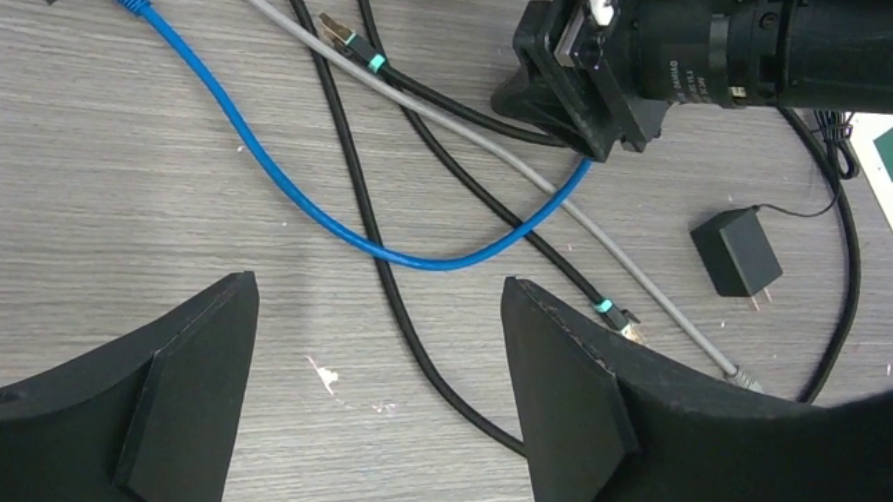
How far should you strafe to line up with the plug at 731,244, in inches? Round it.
9 in right
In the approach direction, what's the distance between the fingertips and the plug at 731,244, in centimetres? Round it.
14 cm
